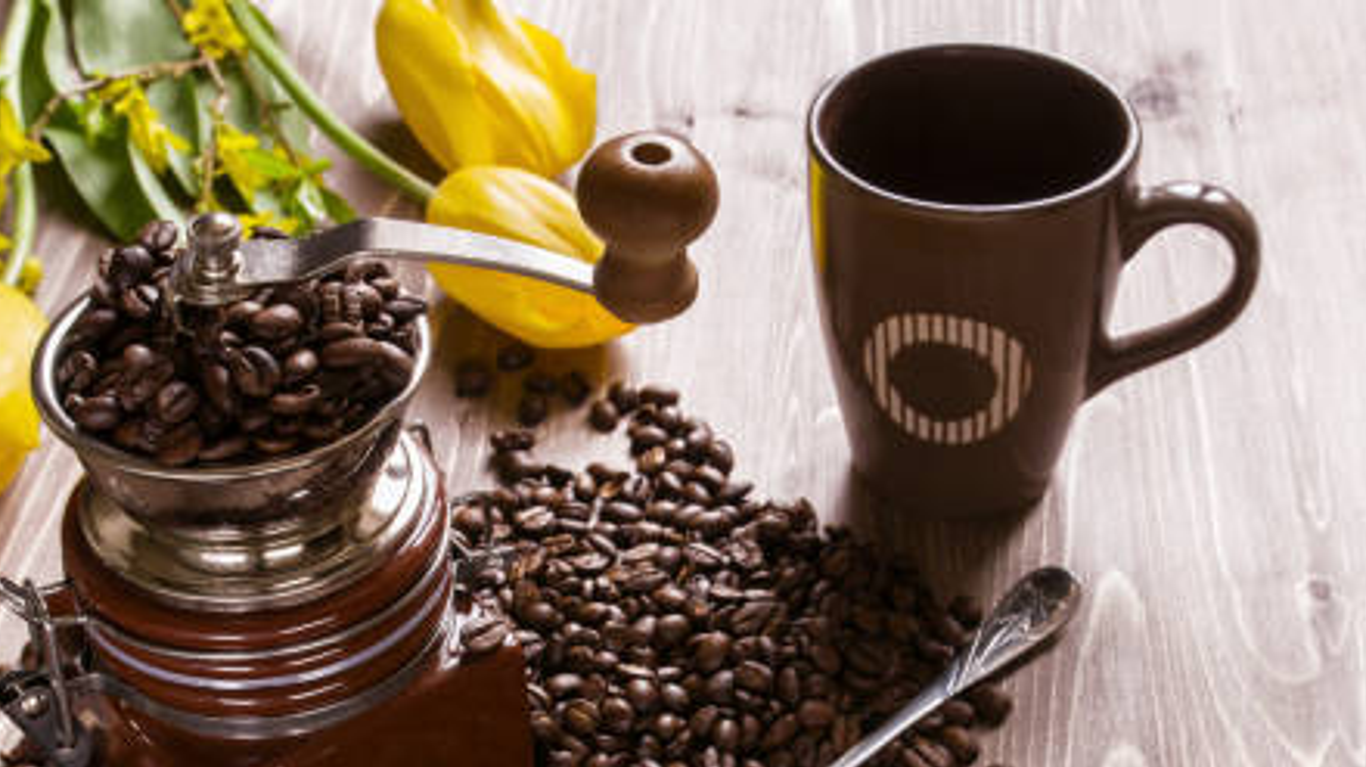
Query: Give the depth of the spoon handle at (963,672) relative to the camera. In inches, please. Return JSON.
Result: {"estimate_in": 26.5}
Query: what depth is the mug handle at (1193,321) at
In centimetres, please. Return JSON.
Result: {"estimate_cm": 68.6}
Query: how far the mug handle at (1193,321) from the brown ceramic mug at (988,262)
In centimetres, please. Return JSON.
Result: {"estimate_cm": 6.1}
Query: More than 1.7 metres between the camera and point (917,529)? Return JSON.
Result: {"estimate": false}
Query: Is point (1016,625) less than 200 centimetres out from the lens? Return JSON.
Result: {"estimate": true}
